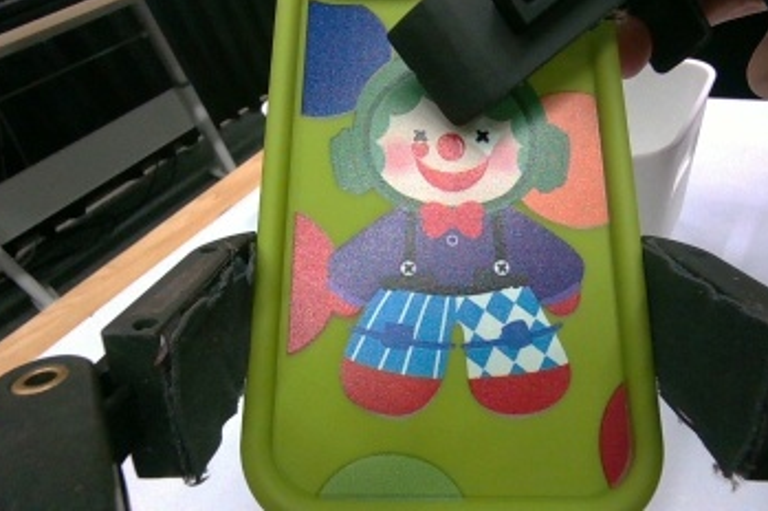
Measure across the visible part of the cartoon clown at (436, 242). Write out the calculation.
Actual span ≈ 4.0 cm
Edges: (356, 233), (579, 259)
Apparent span = √((579 − 356)² + (259 − 233)²) = 225 px
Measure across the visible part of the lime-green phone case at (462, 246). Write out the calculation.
Actual span ≈ 6.7 cm
Edges: (258, 246), (639, 246)
Apparent span = 639 − 258 = 381 px
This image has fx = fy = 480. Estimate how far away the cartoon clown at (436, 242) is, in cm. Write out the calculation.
Depth = focal length × actual span / apparent span = 480 × 4.0 / 225 = 8.5 cm
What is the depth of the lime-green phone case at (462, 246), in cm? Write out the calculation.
Depth = focal length × actual span / apparent span = 480 × 6.7 / 381 = 8.4 cm
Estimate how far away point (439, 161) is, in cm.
9.0
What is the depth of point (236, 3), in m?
2.21
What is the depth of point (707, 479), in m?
0.19
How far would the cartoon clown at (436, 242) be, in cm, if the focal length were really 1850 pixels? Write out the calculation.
Depth = focal length × actual span / apparent span = 1850 × 4.0 / 225 = 32.9 cm
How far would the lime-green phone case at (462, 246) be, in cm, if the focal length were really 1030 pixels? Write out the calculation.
Depth = focal length × actual span / apparent span = 1030 × 6.7 / 381 = 18.1 cm
